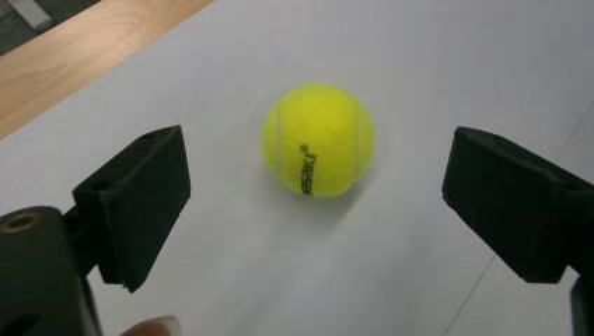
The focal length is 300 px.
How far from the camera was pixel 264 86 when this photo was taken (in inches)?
9.32

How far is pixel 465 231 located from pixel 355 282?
0.082 metres

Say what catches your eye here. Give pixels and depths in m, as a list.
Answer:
- yellow felt tennis ball (318, 139): 0.152 m

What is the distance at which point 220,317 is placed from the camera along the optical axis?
171mm

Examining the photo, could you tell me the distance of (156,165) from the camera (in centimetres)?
7.9

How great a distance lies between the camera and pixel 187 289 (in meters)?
0.176

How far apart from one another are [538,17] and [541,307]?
0.259 metres

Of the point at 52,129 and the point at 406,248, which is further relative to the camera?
the point at 52,129

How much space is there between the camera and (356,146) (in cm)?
15.8

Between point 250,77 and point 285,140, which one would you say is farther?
point 250,77

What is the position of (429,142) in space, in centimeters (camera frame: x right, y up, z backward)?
(9.9, 1.9, -22.3)

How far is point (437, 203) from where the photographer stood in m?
0.205

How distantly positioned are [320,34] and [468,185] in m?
0.213

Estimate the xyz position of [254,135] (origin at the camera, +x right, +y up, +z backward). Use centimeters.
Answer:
(-3.0, 2.3, -22.0)

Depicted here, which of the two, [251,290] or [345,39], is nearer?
[251,290]

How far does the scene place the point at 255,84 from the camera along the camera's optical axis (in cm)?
23.7

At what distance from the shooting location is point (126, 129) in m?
0.218

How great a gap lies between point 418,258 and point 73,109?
0.868 feet
